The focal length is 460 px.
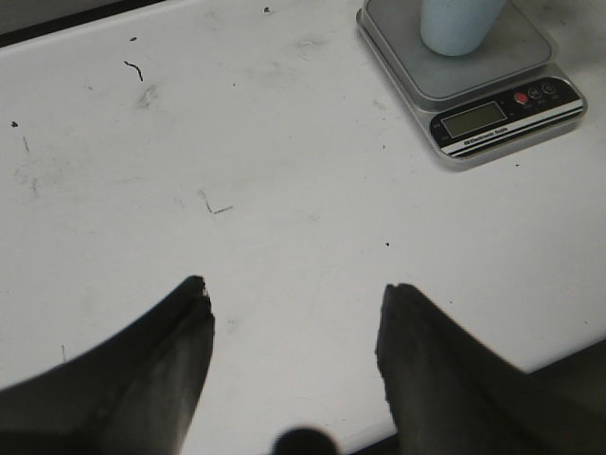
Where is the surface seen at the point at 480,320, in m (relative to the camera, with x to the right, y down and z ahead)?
(0.132, 0.085, 0.349)

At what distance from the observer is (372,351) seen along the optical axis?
340mm

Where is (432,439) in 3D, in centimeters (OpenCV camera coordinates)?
(2.5, 4.5, 9.0)

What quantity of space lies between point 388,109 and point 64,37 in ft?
1.17

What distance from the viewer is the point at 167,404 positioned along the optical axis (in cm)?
8.7

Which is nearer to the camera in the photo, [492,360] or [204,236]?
[492,360]

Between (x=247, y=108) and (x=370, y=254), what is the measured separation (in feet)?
0.62

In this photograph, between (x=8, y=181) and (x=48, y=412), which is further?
(x=8, y=181)

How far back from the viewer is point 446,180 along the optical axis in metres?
0.41

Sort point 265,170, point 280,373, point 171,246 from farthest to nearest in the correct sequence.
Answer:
point 265,170
point 171,246
point 280,373

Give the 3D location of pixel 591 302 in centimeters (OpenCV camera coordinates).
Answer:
(21.6, 7.2, 35.2)

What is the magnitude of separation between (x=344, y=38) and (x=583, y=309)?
334 millimetres

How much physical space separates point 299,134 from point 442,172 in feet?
0.44

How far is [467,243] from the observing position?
378 mm

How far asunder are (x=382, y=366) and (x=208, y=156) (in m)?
0.34

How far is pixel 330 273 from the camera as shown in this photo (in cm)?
37.0

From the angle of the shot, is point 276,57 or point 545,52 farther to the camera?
point 276,57

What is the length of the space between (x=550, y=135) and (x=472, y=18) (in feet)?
0.42

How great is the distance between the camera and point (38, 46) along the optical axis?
19.66 inches

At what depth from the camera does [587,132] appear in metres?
0.42

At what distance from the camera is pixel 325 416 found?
12.68 inches

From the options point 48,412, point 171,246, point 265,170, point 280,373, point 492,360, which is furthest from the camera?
point 265,170

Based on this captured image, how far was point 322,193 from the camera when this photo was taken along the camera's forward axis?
1.327 feet
